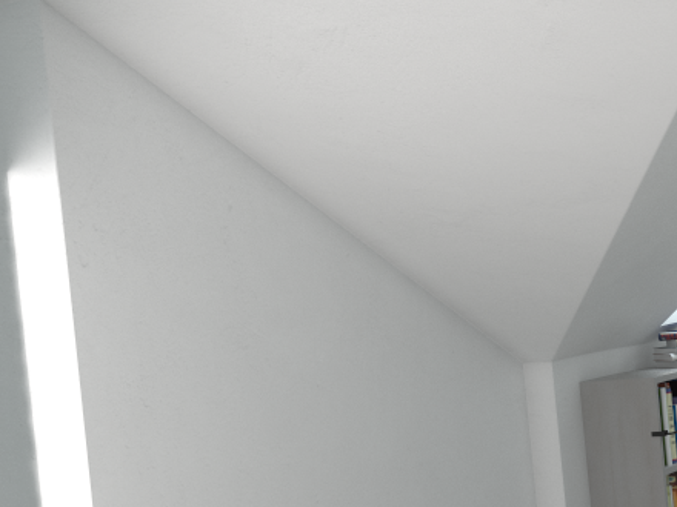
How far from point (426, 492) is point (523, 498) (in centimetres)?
82

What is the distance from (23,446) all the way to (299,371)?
0.98 meters

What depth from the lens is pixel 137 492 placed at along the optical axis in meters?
3.56

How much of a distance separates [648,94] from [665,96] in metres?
0.04

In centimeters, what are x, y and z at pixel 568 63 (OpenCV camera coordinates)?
(57, -48, 339)

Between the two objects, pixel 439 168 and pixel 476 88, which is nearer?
pixel 476 88

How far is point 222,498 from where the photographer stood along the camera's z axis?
3.84 m

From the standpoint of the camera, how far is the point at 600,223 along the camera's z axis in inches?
167

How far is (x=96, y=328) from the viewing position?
350 cm

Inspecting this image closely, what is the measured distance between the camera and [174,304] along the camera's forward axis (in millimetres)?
3761

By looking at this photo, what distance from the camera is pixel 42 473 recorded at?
11.5 feet

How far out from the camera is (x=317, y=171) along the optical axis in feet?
13.7

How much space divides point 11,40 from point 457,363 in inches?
88.5

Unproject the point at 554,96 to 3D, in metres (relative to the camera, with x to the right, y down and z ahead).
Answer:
(0.56, -0.41, 3.55)

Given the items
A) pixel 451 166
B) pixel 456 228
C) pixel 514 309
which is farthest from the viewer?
pixel 514 309

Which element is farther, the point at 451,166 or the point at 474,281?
the point at 474,281

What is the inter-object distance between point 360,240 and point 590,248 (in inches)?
30.4

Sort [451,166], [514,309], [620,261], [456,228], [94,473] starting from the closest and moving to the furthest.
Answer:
[94,473] < [451,166] < [456,228] < [620,261] < [514,309]

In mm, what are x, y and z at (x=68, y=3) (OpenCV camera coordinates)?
(-651, -608, 3474)

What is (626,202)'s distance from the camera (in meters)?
4.08

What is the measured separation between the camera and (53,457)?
3.47 metres

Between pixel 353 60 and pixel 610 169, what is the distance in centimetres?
86
